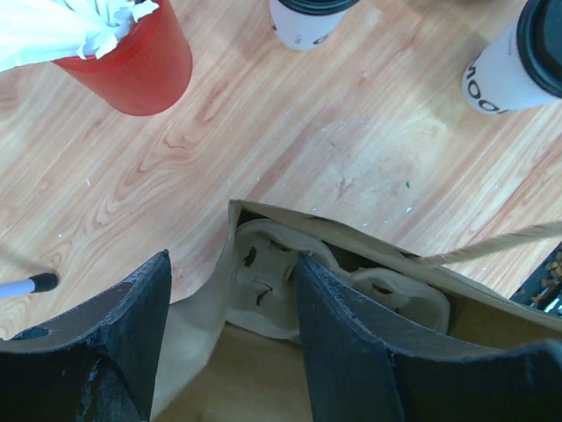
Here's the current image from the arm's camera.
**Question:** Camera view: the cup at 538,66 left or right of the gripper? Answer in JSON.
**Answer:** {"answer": "right"}

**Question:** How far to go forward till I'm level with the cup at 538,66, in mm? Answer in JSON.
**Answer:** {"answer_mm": 178}

